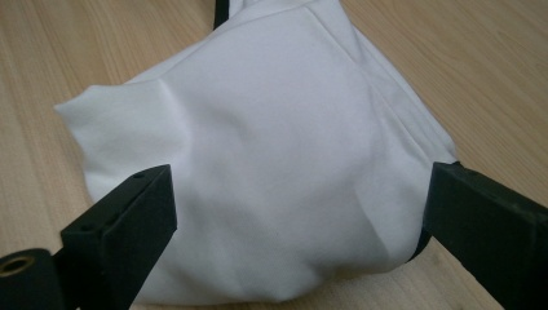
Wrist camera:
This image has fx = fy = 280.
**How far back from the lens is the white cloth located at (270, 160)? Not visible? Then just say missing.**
approx. 10.5 centimeters

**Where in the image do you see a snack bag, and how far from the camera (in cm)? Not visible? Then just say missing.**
missing

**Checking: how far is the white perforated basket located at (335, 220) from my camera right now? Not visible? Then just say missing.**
missing

